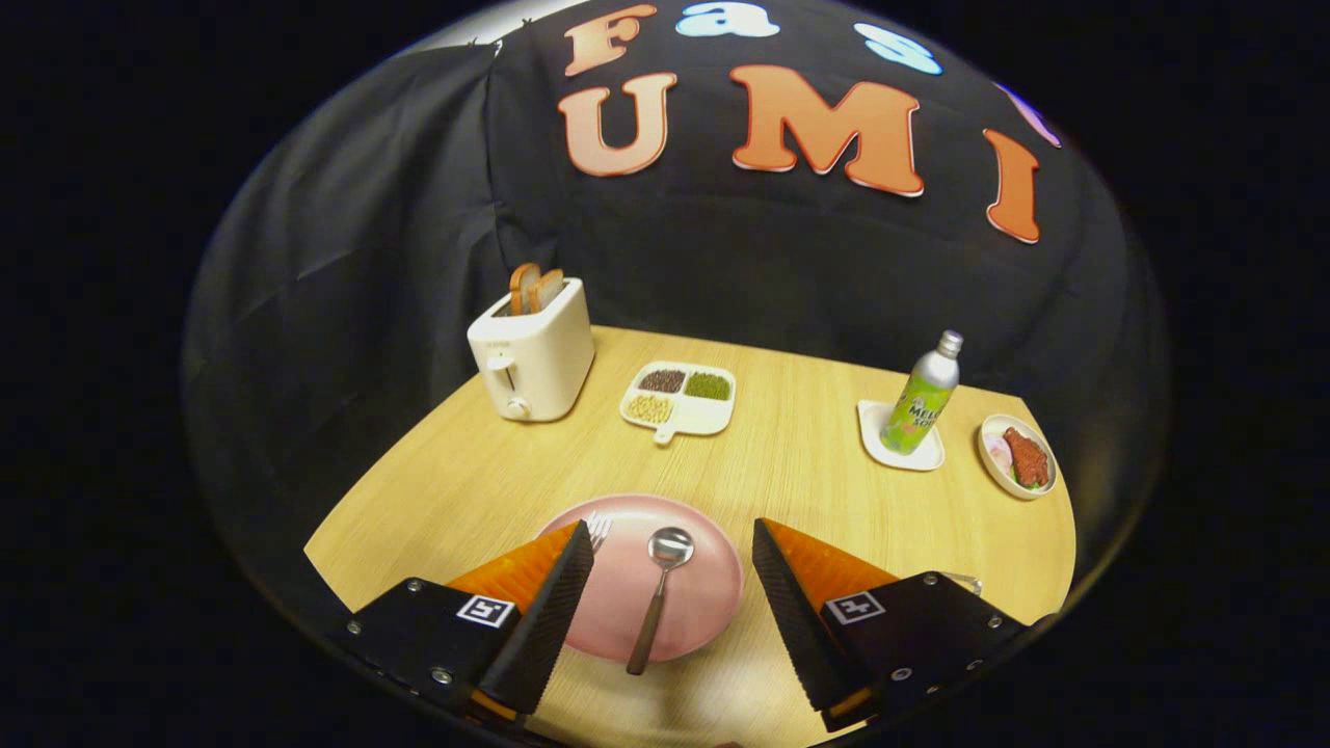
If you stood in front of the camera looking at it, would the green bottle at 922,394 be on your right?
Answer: no
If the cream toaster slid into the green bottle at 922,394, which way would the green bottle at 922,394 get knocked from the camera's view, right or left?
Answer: right
